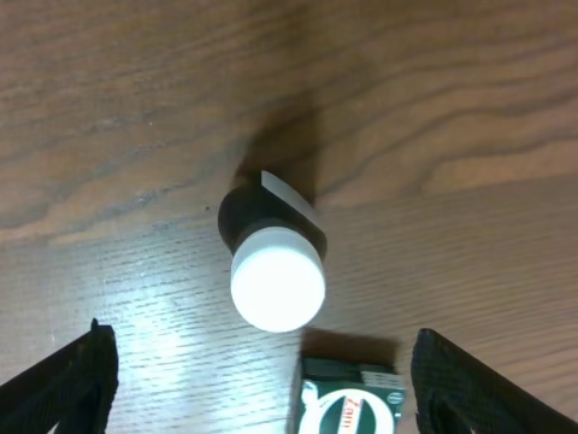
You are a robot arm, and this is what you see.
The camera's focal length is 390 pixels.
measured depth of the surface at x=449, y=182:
23.3 cm
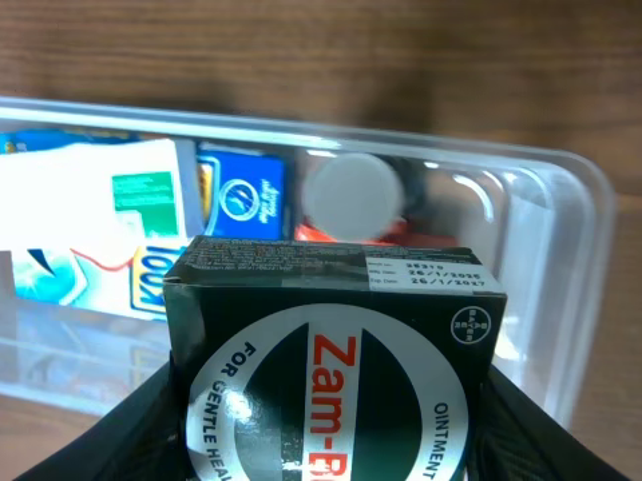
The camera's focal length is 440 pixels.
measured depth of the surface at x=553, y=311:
16.4 cm
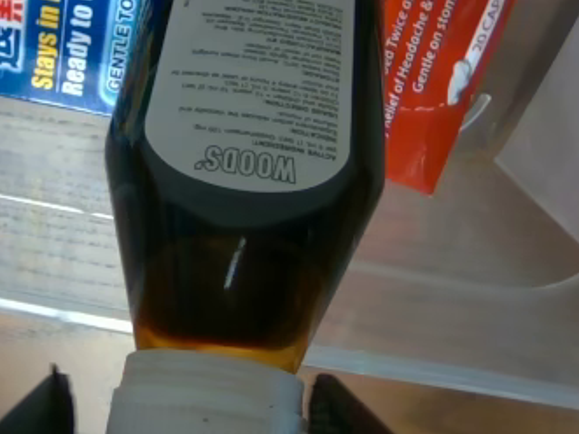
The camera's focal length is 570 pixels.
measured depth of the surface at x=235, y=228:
9.2 cm
